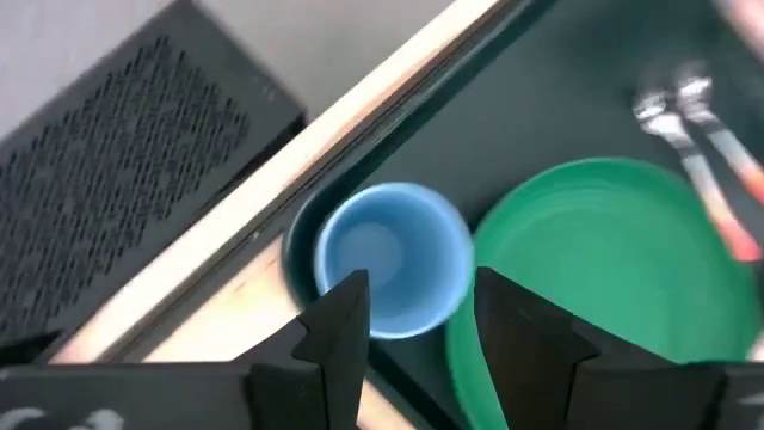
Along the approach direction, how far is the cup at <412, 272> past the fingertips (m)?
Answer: 0.128 m forward.
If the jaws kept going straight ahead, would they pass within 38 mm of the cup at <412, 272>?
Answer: no
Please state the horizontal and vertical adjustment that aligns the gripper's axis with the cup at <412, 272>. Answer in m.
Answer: 0.007 m right / 0.063 m down.
